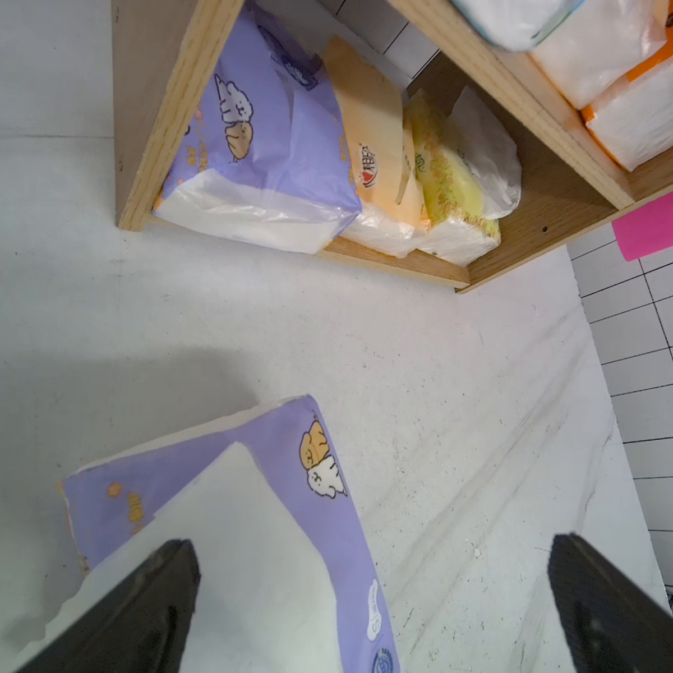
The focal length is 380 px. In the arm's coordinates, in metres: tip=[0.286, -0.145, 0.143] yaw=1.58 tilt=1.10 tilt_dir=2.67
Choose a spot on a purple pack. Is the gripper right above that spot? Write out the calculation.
Purple pack: at (125, 487)
Spot straight below the gripper: (260, 544)
Offset right in the picture ~ -0.041 m
Offset up in the picture ~ 0.015 m
Picture right, in the arm's axes = (cos(yaw), sin(yaw)) = (cos(1.58), sin(1.58)) = (-0.009, 1.000)
Picture up, in the arm's axes = (-sin(yaw), cos(yaw)) = (-1.000, -0.009)
Move = offset right * picture right + offset up * picture up = -0.041 * (-0.009, 1.000) + 0.015 * (-1.000, -0.009) = (-0.015, -0.041) m
New position = tip + move = (0.286, -0.145) + (-0.015, -0.041) = (0.271, -0.186) m
Length of the move = sqrt((-0.015)**2 + (-0.041)**2) = 0.044 m
Lined up (within 0.02 m)? 0.044 >= 0.02, so no
